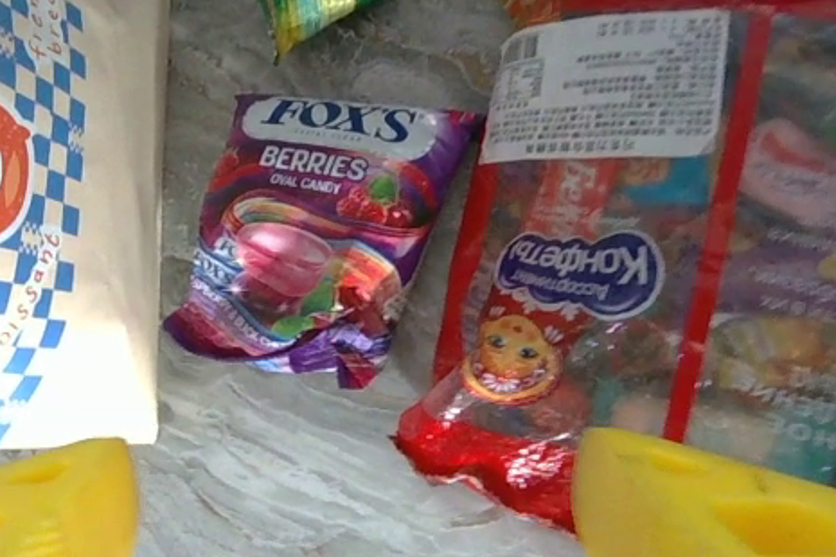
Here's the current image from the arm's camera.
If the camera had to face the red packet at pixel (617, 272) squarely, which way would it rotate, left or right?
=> right
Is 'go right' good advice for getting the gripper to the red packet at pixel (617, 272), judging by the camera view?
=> yes
